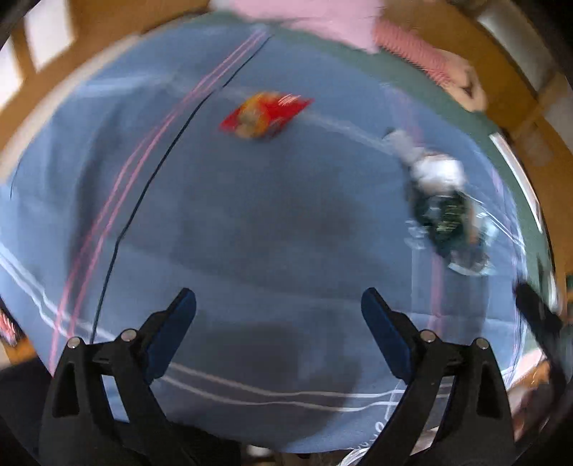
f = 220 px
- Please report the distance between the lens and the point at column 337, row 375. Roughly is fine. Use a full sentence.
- From the viewpoint of this photo, the point at column 337, row 375 is 14 cm away.
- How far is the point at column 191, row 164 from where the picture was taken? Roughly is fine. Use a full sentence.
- The point at column 191, row 164 has a depth from the camera of 20 cm.
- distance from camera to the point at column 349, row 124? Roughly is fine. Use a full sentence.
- In camera coordinates, the point at column 349, row 124 has a depth of 27 cm.
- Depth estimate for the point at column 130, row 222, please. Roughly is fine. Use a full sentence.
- In this image, the depth of the point at column 130, row 222 is roughly 16 cm.
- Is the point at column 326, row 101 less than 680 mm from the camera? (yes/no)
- yes
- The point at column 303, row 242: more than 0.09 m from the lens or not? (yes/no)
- yes
